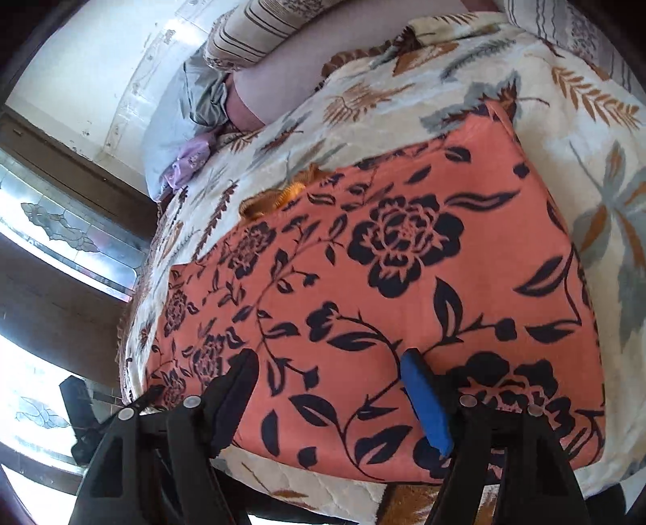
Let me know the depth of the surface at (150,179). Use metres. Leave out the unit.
0.791
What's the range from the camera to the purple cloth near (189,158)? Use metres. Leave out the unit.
0.591
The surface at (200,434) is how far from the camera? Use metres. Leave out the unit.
0.062
